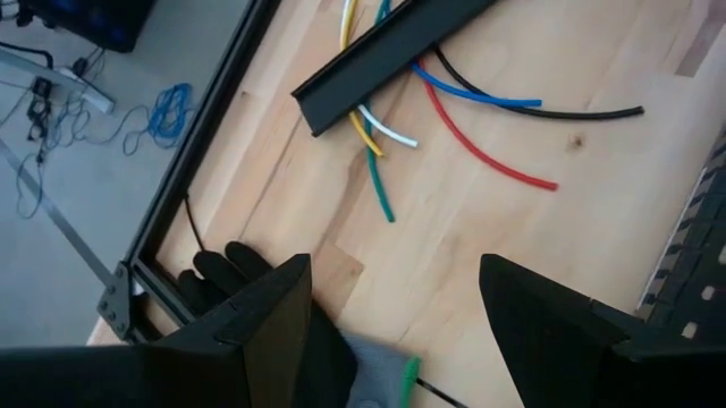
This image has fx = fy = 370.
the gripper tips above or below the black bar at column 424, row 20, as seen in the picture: below
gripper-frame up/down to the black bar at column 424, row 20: up by 0.097 m
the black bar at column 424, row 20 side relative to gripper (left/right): right
